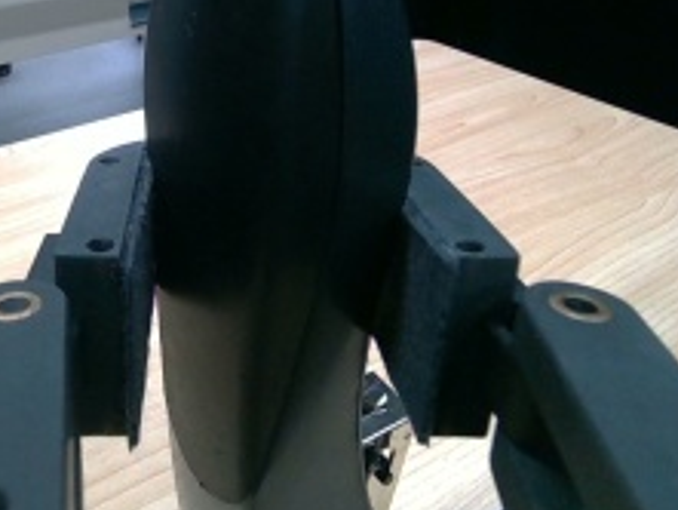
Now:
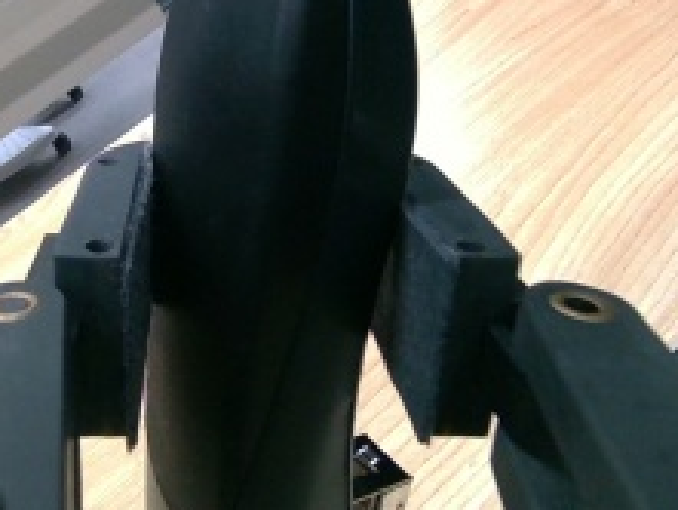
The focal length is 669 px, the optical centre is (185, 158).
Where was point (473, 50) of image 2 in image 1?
[466, 156]
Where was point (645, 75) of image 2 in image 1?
[603, 220]
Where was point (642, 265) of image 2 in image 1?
hidden
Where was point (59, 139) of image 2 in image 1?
out of view
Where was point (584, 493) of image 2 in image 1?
on the gripper
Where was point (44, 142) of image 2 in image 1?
out of view
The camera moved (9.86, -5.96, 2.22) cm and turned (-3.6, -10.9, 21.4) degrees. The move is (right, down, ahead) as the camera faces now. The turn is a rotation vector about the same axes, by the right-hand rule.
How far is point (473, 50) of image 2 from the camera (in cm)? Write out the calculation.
Same point in image 1: (466, 156)
Lens distortion: small
Corrected for the turn = (466, 156) rotated by (3.6, 10.9, -21.4) degrees = (599, -27)
Disparity in x = 599 − 473 = 126 px
Pixels from centre = 599 − 185 = 414 px
Depth = (focal length × move right − pixels from centre × move ahead) / disparity = (669 × 9.86 − 414 × 2.22) / 126 = (6596.34 − 919.08) / 126 = 5677.26 / 126 = 45.1 cm
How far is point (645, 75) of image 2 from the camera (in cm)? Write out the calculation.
Same point in image 1: (603, 220)
Lens distortion: small
Corrected for the turn = (603, 220) rotated by (3.6, 10.9, -21.4) degrees = (790, -23)
Disparity in x = 790 − 645 = 145 px
Pixels from centre = 790 − 185 = 605 px
Depth = (focal length × move right − pixels from centre × move ahead) / disparity = (669 × 9.86 − 605 × 2.22) / 145 = (6596.34 − 1343.1) / 145 = 5253.24 / 145 = 36.2 cm
